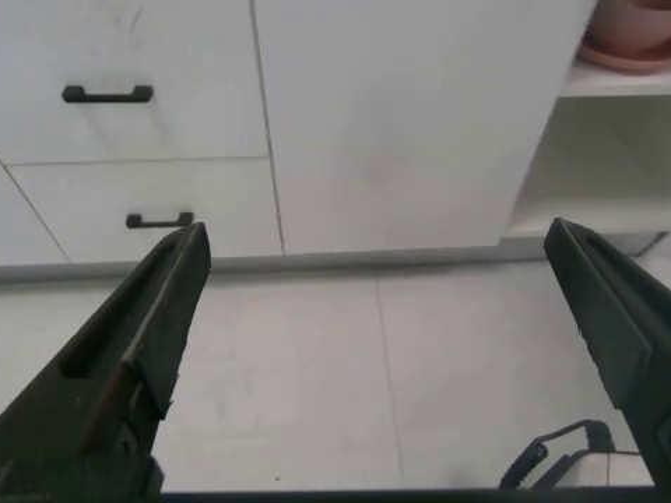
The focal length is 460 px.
Q1. Depth estimate for point [475, 196], please. Report lengths in centimetres.
A1. 74.7 cm

Q2. what is distance of point [185, 192] to the camera
Report lengths in centimetres.
A2. 69.0 cm

Q3. Could you estimate how far point [559, 164] is from the camera, in centimetres?
A3. 95.8 cm

Q4. quick q: point [639, 215] under 50 cm from the cam?
A4. no

Q5. Is point [69, 69] at a shallower depth than point [291, 458]?
A5. yes

Q6. In this picture, how far from the camera is point [417, 217], in centimetres?
A6. 77.3 cm

Q7. If you measured straight from point [69, 69] to point [475, 196] with a ruler, what would you get, in centimetres?
A7. 59.8 cm

